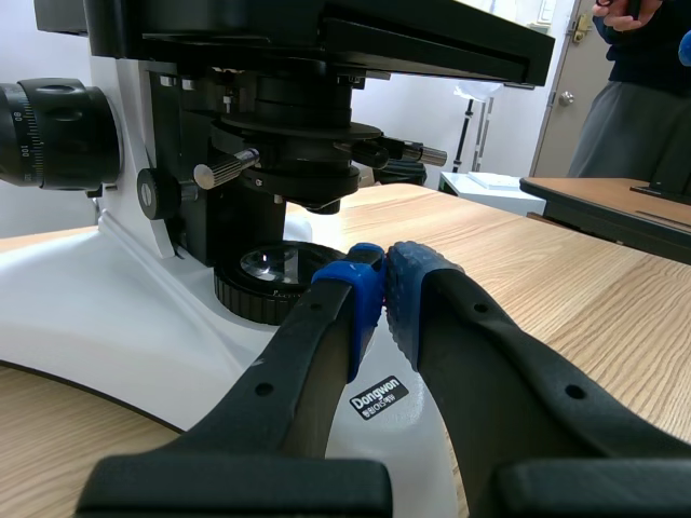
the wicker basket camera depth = Not in this picture
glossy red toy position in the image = Not in view
the point at (424, 86) range from camera = 2490 mm
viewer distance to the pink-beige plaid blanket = Pink-beige plaid blanket not found
